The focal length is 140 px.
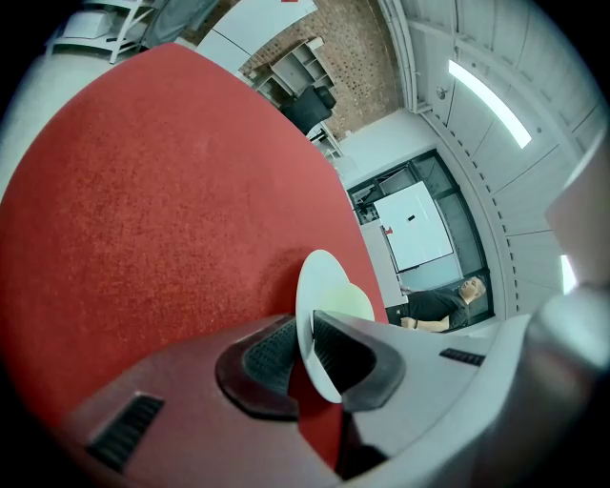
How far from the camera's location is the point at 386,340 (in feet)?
0.183

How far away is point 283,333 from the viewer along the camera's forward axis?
0.082m

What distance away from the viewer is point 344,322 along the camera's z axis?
3.11 inches

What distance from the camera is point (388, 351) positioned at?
48mm

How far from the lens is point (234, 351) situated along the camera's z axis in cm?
5.3

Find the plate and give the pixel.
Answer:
(318,281)

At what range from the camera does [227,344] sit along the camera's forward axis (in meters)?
0.057

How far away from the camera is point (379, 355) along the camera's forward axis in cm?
4.8
